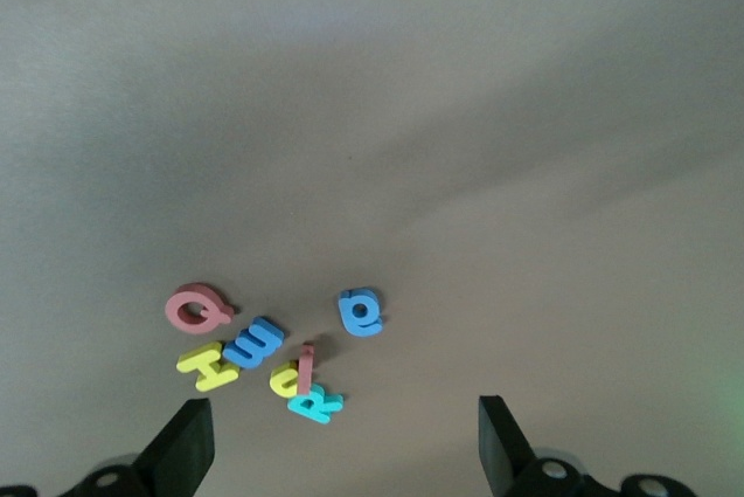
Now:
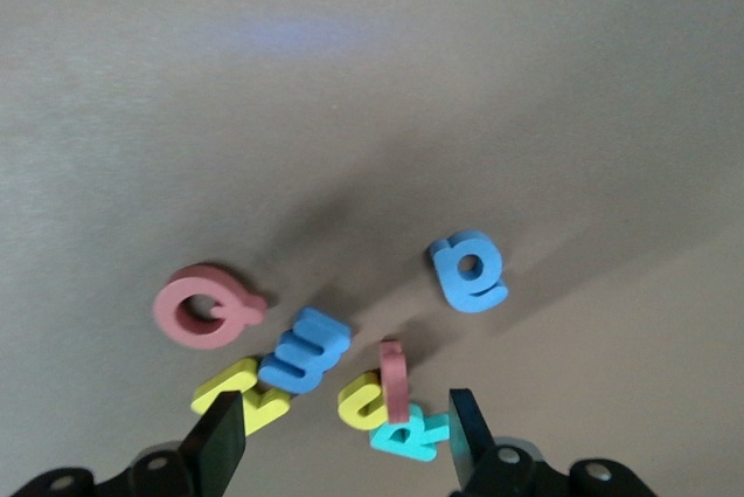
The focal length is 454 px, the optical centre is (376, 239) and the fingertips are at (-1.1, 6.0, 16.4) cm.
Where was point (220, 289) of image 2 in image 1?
[207, 300]
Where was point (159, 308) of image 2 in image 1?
[168, 307]
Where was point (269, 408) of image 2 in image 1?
[225, 374]
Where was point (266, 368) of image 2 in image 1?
[228, 350]
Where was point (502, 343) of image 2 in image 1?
[377, 356]
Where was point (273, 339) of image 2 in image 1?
[235, 332]
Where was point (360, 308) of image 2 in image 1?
[292, 322]
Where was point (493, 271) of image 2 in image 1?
[373, 315]
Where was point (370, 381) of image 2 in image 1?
[292, 367]
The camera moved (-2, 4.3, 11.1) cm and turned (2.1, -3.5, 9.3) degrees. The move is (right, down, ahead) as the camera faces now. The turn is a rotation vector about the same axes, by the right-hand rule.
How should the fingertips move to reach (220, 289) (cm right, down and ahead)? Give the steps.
Match in image 1: (207, 300)
Lens distortion: small
With the camera's turn undone = (207, 300) rotated by (-2.1, 3.5, -9.3) degrees = (250, 340)
Parallax in y = 340 − 289 = 51 px
Pixels from centre = 340 − 239 = 101 px
Depth = (focal length × move down − pixels from centre × move ahead) ÷ parallax = (454 × 4.3 − 101 × 11.1) ÷ 51 = (1952.2 − 1121.1) ÷ 51 = 831.1 ÷ 51 = 16.3 cm
Right of the camera = (x − centre x) × depth ÷ focal length = (220 − 376) × 16.3 ÷ 454 = -5.6 cm
Down from the camera = (y − centre y) × depth ÷ focal length = (289 − 239) × 16.3 ÷ 454 = 1.8 cm
From the fingertips = (right, down, depth) − fingertips = (-5.6, 1.8, 16.3) − (-1.1, 6.0, 16.4) = (-4.5, -4.2, -0.1) cm
Is that point where the fingertips would close? no
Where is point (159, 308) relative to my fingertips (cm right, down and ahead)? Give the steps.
Match in image 1: (168, 307)
Lens distortion: small
With the camera's turn undone = (168, 307) rotated by (-2.1, 3.5, -9.3) degrees = (214, 352)
Parallax in x = 214 − 159 = 55 px
Pixels from centre = 214 − 376 = -162 px
Depth = (focal length × move right − pixels from centre × move ahead) ÷ parallax = (454 × (-2) − (-162) × 11.1) ÷ 55 = (-908 − (-1798.2)) ÷ 55 = 890.2 ÷ 55 = 16.2 cm
Right of the camera = (x − centre x) × depth ÷ focal length = (159 − 376) × 16.2 ÷ 454 = -7.7 cm
Down from the camera = (y − centre y) × depth ÷ focal length = (308 − 239) × 16.2 ÷ 454 = 2.5 cm
From the fingertips = (right, down, depth) − fingertips = (-7.7, 2.5, 16.2) − (-1.1, 6.0, 16.4) = (-6.6, -3.5, -0.2) cm
Is that point where the fingertips would close? no
